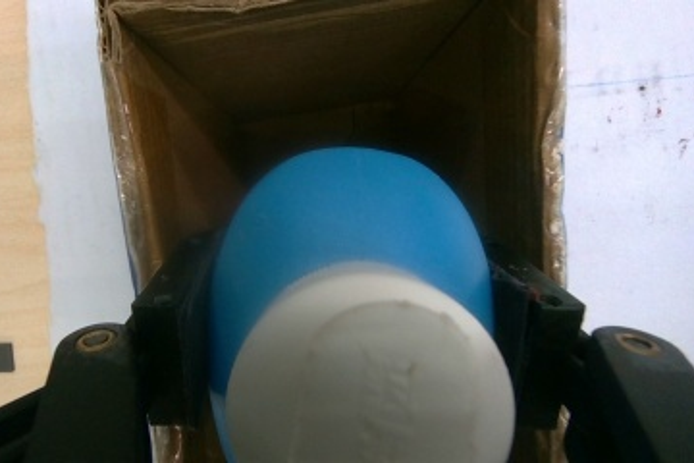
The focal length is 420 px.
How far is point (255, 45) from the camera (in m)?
0.121
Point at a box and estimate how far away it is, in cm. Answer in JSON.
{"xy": [251, 81], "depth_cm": 16.0}
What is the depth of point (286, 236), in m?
0.077
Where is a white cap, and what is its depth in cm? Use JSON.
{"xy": [371, 381], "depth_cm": 5.6}
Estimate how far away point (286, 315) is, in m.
0.061
